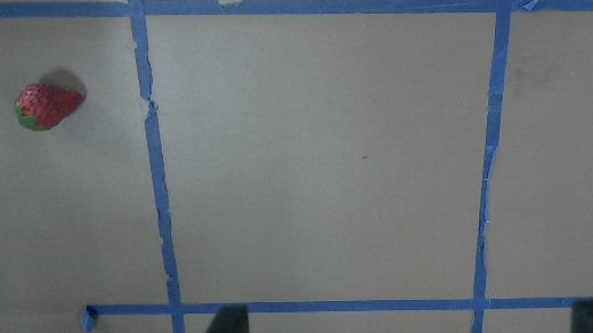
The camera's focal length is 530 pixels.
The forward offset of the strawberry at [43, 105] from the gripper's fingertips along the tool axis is 18cm.
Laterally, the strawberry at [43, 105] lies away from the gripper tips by 22cm to the left.
